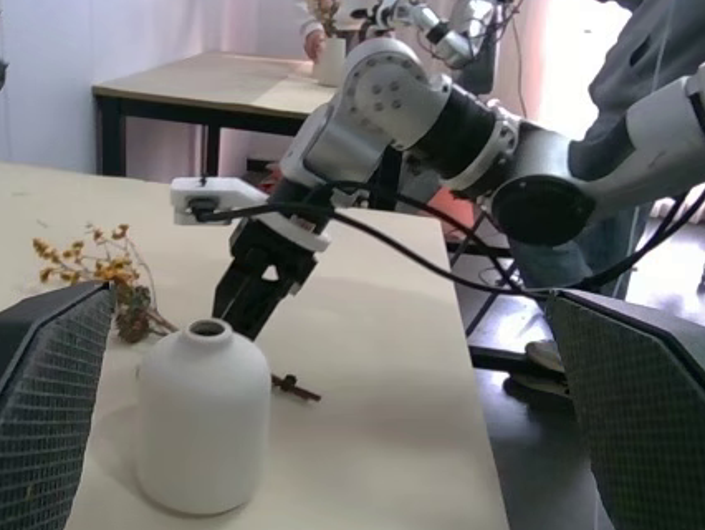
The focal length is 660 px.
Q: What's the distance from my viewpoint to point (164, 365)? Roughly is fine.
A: 0.32 metres
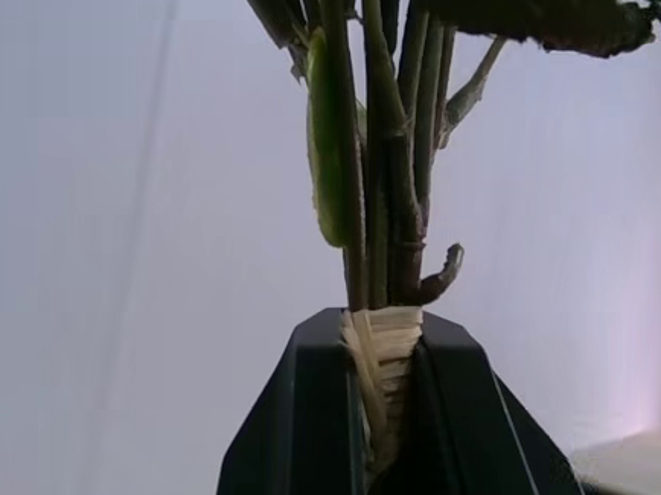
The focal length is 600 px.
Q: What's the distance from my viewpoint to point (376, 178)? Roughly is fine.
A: 0.09 metres
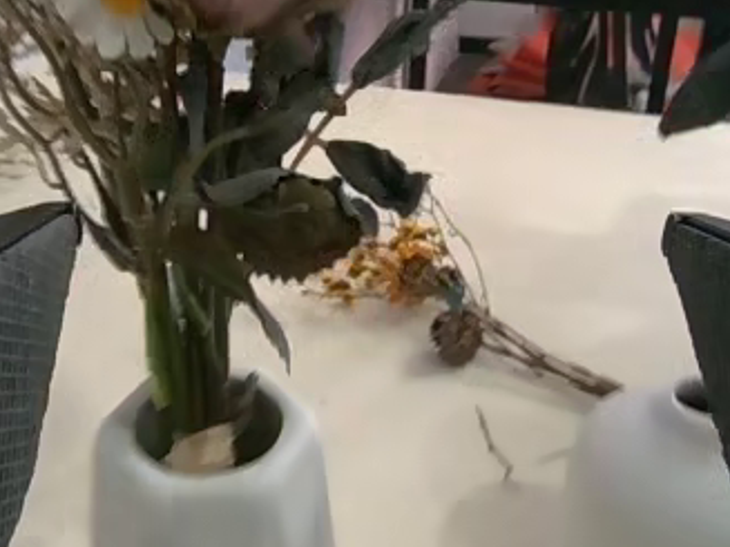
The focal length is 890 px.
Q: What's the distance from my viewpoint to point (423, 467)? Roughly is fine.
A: 0.37 metres
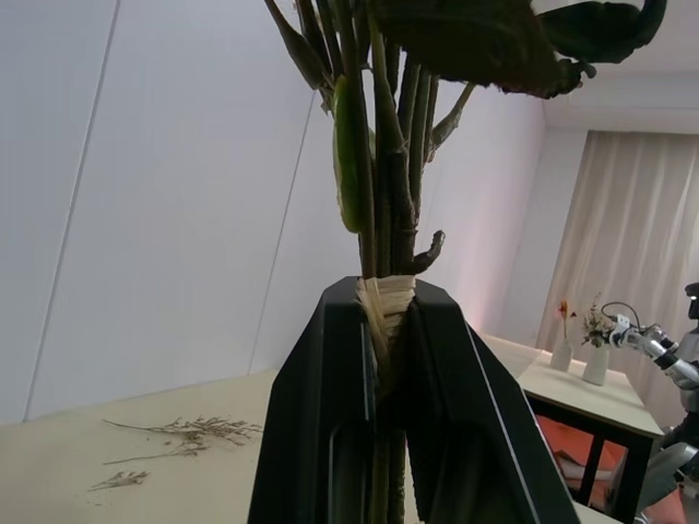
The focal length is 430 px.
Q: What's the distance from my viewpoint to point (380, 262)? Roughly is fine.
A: 0.08 metres
